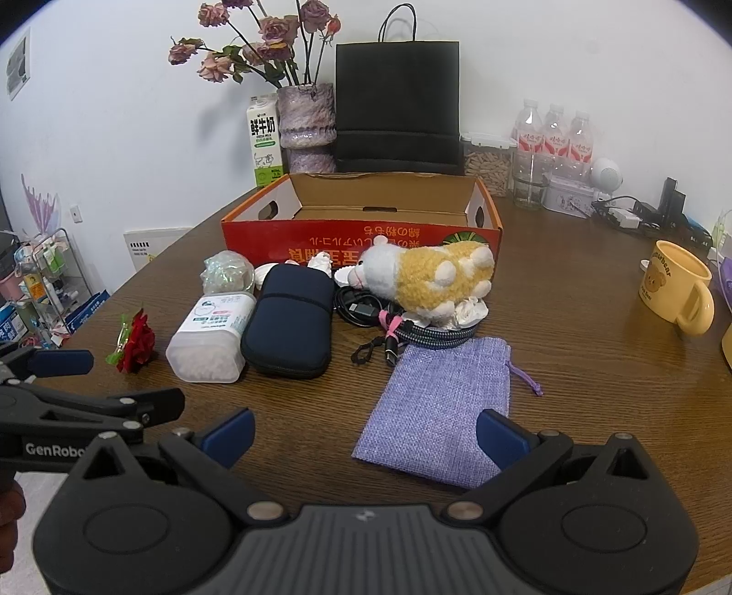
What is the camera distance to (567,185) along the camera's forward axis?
0.557m

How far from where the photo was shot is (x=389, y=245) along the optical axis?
338mm

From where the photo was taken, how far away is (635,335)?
0.987 ft

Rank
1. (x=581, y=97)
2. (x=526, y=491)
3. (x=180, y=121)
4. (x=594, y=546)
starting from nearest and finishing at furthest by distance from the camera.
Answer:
1. (x=594, y=546)
2. (x=526, y=491)
3. (x=581, y=97)
4. (x=180, y=121)

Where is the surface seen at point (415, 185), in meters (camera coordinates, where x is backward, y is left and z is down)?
(-0.526, -0.079, -0.242)

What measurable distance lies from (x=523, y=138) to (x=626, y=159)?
295mm

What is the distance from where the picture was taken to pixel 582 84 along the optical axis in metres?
0.494

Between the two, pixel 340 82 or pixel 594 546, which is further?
pixel 340 82

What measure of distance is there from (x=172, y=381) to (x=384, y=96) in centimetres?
62.7

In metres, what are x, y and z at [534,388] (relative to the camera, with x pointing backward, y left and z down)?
(-0.253, -0.137, 0.047)

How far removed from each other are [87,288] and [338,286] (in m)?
1.805

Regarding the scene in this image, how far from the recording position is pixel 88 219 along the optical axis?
110.0 cm

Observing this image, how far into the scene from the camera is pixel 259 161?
2.356 ft

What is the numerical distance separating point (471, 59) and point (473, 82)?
57 mm

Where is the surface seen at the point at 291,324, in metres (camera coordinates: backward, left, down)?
(-0.281, 0.064, -0.005)

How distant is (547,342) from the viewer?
0.984 ft

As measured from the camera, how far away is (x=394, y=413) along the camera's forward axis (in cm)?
23.8

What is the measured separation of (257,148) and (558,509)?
85.3 cm

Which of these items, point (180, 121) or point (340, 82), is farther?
point (180, 121)

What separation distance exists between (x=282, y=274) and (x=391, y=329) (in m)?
0.126

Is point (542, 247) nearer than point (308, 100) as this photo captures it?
Yes

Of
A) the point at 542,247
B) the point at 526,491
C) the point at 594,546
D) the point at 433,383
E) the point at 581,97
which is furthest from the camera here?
the point at 581,97

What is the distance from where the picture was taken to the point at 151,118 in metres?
0.771
